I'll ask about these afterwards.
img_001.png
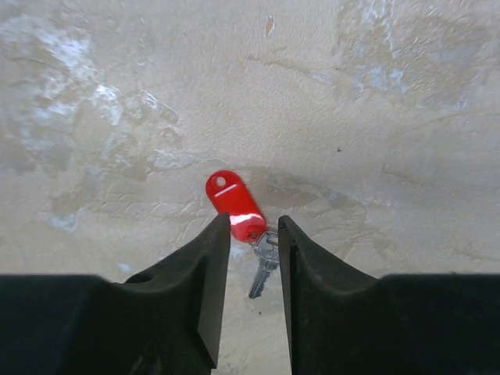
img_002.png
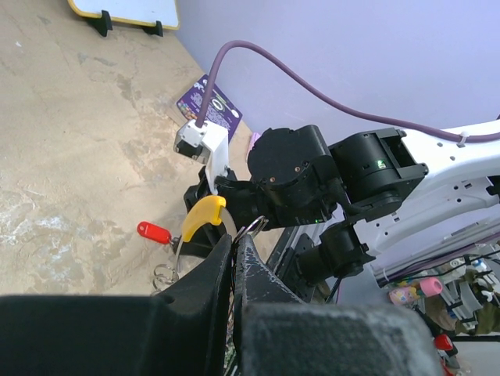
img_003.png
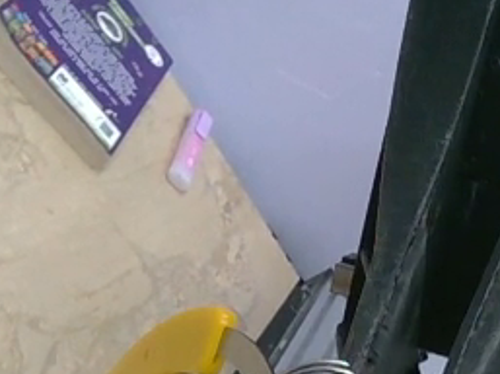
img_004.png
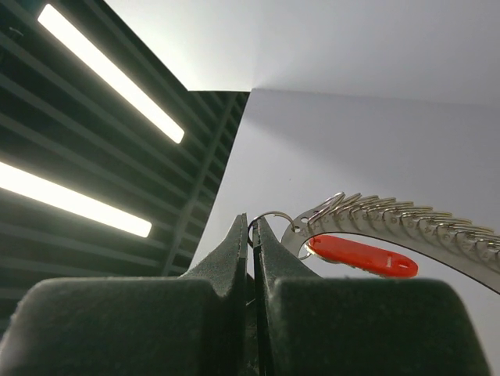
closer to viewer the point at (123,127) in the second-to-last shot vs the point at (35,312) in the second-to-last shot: the point at (35,312) in the second-to-last shot
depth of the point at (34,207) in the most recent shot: 1.493 m
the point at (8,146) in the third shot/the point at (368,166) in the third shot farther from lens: the point at (368,166) in the third shot
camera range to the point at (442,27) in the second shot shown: 0.595 m
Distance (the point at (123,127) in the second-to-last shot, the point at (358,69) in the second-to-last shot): 0.268 m
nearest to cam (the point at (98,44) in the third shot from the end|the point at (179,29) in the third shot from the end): the point at (98,44) in the third shot from the end
